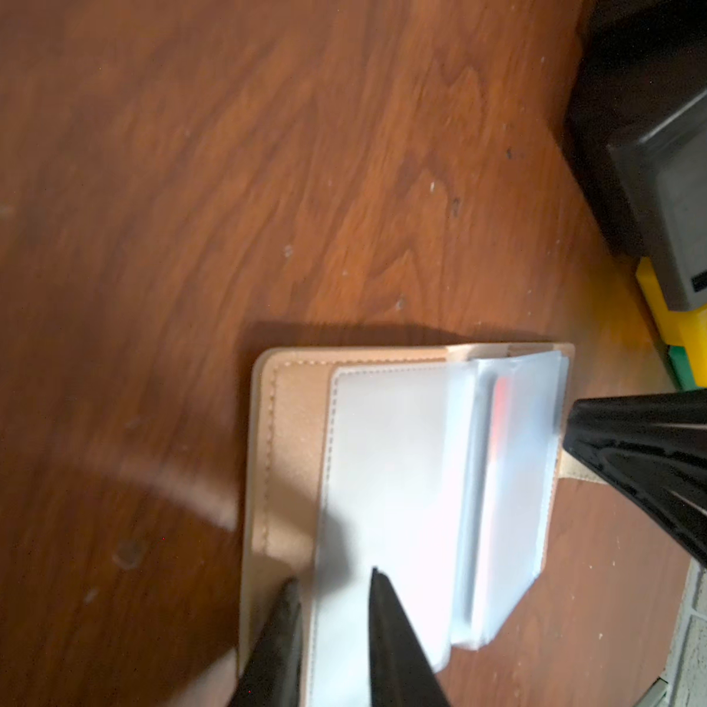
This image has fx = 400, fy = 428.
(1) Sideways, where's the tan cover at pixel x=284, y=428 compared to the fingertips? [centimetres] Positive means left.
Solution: 1.1
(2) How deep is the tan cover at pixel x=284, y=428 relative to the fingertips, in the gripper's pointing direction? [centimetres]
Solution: 1.2
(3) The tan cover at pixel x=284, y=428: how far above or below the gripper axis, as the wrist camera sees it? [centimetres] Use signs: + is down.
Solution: -3.7
